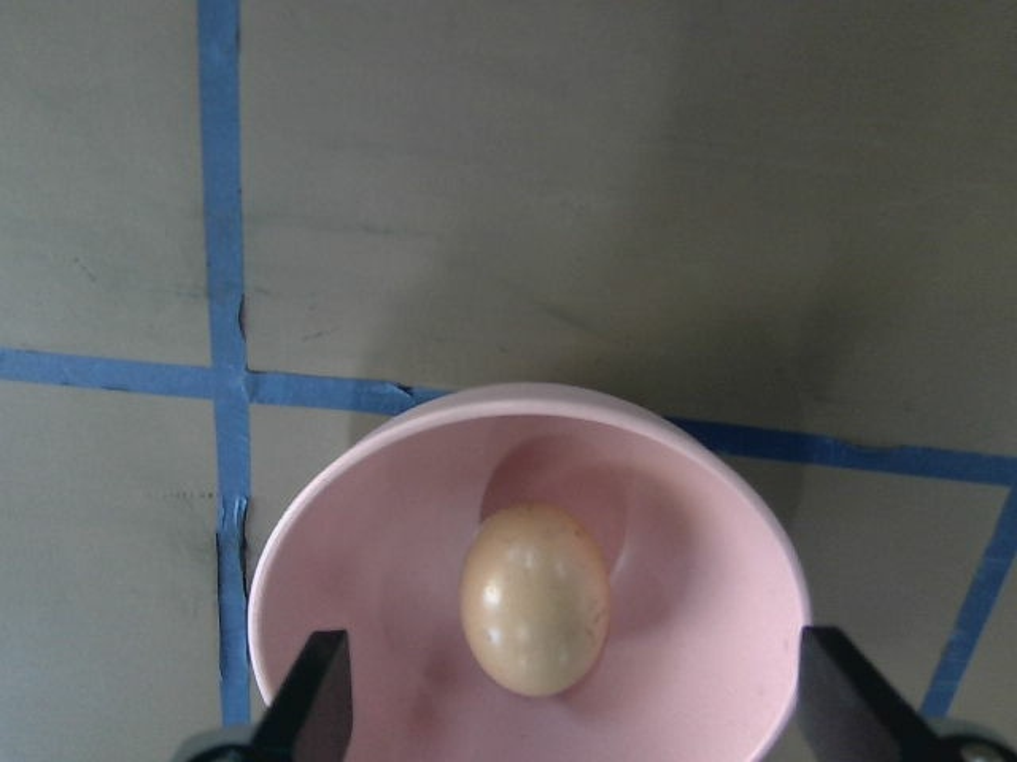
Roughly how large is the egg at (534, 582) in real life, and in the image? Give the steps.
Real span ~ 5.1 cm
Endpoints: (534, 504), (534, 696)
Apparent span = 696 - 504 = 192 px
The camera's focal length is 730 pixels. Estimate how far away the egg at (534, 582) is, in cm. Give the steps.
Depth = focal length * real span / apparent span = 730 * 5.1 / 192 = 19.4 cm
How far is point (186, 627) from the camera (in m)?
0.245
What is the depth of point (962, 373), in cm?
20.7
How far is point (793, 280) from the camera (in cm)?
19.9
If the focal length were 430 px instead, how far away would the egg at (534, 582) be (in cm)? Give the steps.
Depth = focal length * real span / apparent span = 430 * 5.1 / 192 = 11.4 cm
